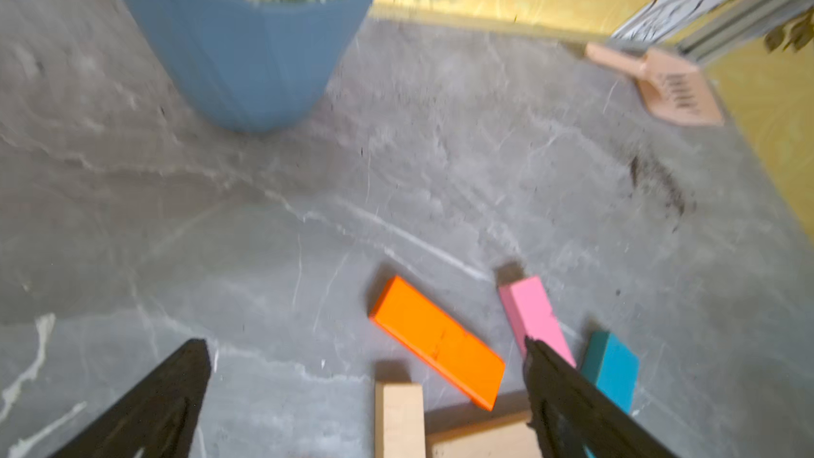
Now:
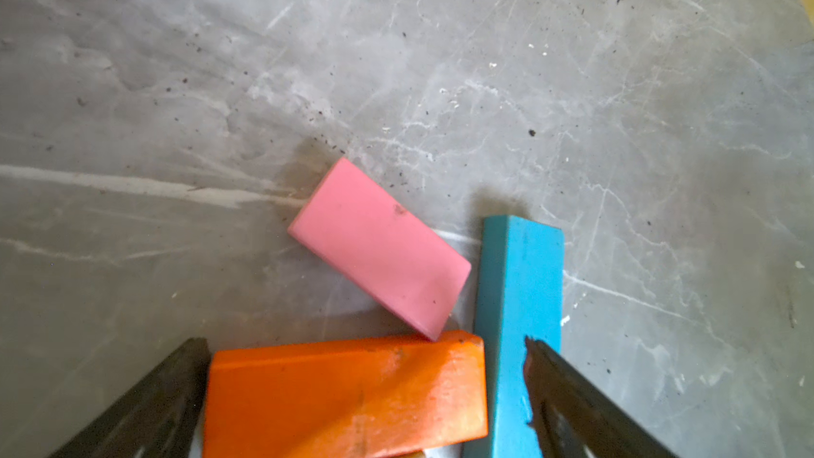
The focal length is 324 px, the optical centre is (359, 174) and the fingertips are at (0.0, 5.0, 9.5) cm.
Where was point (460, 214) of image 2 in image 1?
[577, 323]
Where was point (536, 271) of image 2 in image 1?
[620, 368]
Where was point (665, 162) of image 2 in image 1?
[707, 342]
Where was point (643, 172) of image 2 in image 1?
[690, 342]
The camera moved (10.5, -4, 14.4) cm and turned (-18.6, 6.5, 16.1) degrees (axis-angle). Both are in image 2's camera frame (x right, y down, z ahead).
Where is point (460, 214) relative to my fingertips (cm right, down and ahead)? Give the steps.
In image 1: (577, 323)
Lens distortion: small
Without the rotation = (577, 323) rotated by (18.6, -6.5, -16.1) degrees = (531, 153)
Parallax in x = 531 − 460 = 71 px
Pixels from centre = 531 − 359 = 172 px
Depth = (focal length × move right − pixels from centre × move ahead) / parallax = (324 × 10.5 − 172 × 14.4) / 71 = (3402 − 2476.8) / 71 = 925.2 / 71 = 13.0 cm
Right of the camera = (x − centre x) × depth / focal length = (460 − 359) × 13.0 / 324 = 4.1 cm
Down from the camera = (y − centre y) × depth / focal length = (214 − 174) × 13.0 / 324 = 1.6 cm
Offset = (right, down, depth) − fingertips = (4.1, 1.6, 13.0) − (0.0, 5.0, 9.5) = (4.1, -3.4, 3.5) cm
Between the fingers? no
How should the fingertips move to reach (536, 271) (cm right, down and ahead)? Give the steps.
In image 1: (620, 368)
Lens distortion: small, but non-square pixels can throw off triangulation
Estimated depth ≈ 12.6 cm
Right of the camera ≈ 6.9 cm
Down from the camera ≈ 3.5 cm
Offset = (right, down, depth) − fingertips = (6.9, 3.5, 12.6) − (0.0, 5.0, 9.5) = (6.9, -1.5, 3.1) cm
Between the fingers? no
